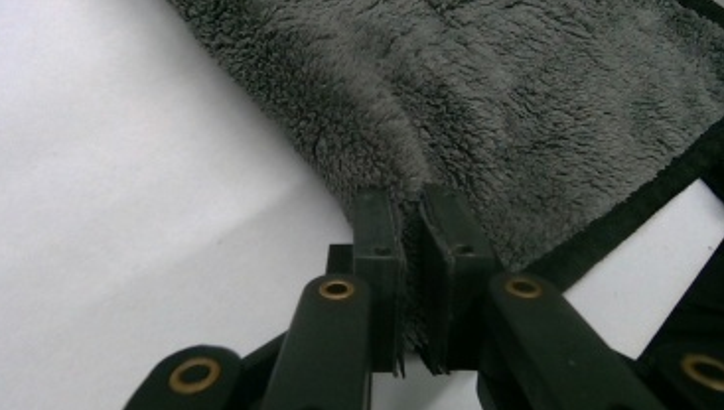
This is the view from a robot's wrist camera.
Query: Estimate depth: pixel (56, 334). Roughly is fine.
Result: 10 cm.
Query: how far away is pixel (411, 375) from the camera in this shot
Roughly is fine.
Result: 11 cm.
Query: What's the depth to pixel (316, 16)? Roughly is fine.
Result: 12 cm.
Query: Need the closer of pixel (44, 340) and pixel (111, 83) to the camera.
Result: Pixel (44, 340).
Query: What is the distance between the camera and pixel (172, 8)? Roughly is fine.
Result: 14 cm.
